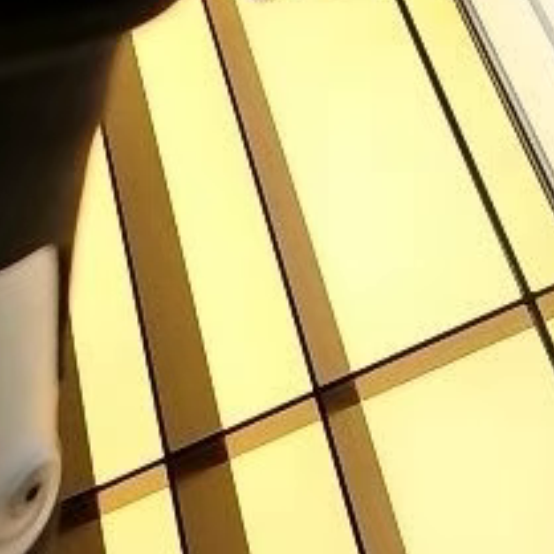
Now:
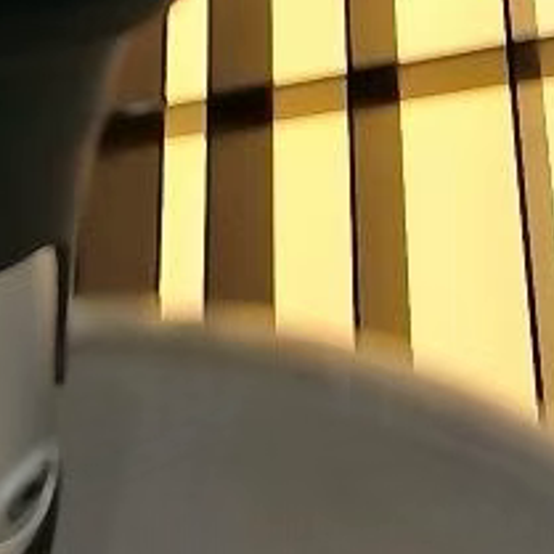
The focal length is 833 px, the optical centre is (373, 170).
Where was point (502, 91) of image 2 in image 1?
[322, 415]
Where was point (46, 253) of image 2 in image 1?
on the gripper
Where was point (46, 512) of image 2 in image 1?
on the gripper
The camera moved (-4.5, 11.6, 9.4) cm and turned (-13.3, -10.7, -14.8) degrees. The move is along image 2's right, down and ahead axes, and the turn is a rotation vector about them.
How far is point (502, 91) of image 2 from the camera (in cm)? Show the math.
Same point in image 1: (322, 415)
Lens distortion: small
Corrected for the turn = (322, 415) rotated by (13.3, 10.7, 14.8) degrees = (442, 216)
Disparity in y = 216 − 91 = 125 px
Pixels from centre = 216 − 170 = 46 px
Depth = (focal length × move down − pixels from centre × move ahead) ÷ disparity = (833 × 11.6 − 46 × 9.4) ÷ 125 = (9662.8 − 432.4) ÷ 125 = 9230.4 ÷ 125 = 73.8 cm
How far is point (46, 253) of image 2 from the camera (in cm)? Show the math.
Same point in image 1: it moves with the camera, so can't triangulate
Estimated depth ≈ 8.0 cm
